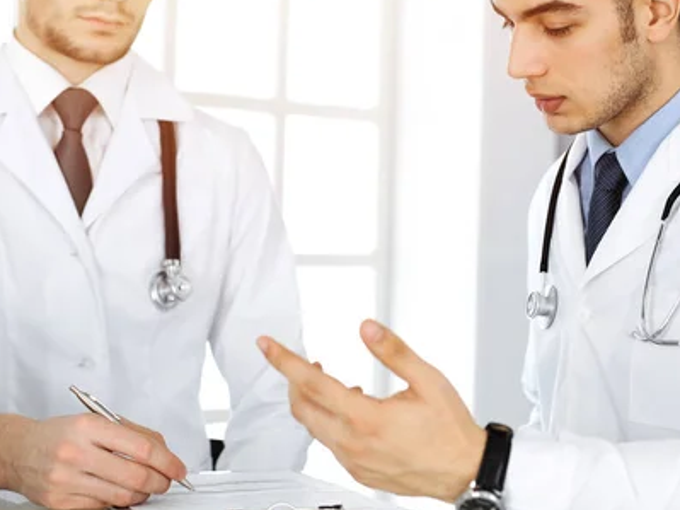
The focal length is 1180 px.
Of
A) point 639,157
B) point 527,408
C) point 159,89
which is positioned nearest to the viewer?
point 639,157

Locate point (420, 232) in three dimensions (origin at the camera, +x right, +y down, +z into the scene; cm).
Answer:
(19, -5, 276)

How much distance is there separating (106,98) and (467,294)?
3.67 feet

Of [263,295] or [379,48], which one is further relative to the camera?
[379,48]

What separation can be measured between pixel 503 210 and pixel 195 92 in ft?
2.38

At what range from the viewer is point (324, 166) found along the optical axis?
2.78 metres

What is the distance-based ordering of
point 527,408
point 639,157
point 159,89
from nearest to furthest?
1. point 639,157
2. point 159,89
3. point 527,408

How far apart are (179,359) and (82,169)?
12.2 inches

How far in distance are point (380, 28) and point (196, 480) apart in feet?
5.85

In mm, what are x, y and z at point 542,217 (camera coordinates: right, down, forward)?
(291, -54, 1693)

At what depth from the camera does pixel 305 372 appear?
3.12ft

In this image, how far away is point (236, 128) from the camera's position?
1880mm

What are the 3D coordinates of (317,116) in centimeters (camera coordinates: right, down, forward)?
(-5, -33, 277)

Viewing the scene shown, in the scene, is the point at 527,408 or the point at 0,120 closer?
the point at 0,120

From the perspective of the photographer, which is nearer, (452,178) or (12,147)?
(12,147)

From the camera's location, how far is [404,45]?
2.81 meters

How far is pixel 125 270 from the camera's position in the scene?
1665mm

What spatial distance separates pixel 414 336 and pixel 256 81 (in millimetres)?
700

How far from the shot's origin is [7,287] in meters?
1.63

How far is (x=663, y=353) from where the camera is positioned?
138cm

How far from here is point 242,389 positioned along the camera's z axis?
5.76 feet

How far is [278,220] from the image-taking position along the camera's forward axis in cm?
182

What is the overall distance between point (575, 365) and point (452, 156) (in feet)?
4.05
